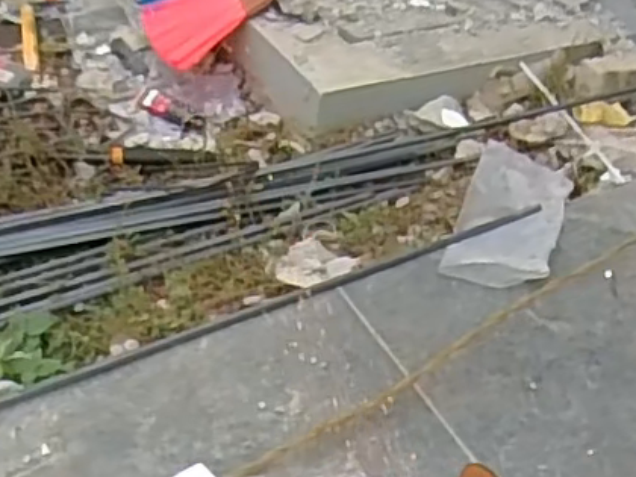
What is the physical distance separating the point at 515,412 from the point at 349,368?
151 millimetres

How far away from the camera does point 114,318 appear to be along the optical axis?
2.809ft

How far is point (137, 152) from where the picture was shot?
1.051m

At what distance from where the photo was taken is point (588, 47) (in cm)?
120.0

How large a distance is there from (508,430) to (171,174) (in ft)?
1.697

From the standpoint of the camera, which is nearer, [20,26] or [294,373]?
[294,373]

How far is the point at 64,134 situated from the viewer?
1.117 meters

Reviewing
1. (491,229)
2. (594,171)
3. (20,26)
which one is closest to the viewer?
(491,229)

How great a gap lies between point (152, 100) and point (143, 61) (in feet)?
0.325

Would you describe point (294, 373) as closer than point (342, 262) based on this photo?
Yes

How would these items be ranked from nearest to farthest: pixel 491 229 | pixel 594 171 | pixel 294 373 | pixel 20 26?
pixel 294 373 < pixel 491 229 < pixel 594 171 < pixel 20 26

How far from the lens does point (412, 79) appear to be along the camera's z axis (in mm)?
1131

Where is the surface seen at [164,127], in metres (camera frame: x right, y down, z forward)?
(-0.196, -0.140, 1.159)

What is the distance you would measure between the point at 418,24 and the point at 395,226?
36.8 cm

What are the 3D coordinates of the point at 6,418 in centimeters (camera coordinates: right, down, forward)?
(-25.5, 14.9, 72.6)

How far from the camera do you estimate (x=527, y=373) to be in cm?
77.9

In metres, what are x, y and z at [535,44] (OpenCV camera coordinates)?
(0.298, -0.263, 1.202)

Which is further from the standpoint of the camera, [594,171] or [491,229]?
[594,171]

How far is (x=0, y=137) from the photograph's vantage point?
1.114 metres

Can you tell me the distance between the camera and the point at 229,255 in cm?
90.8

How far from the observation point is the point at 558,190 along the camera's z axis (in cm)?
97.1

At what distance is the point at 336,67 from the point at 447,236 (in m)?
0.293

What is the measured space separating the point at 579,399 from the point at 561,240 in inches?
8.61
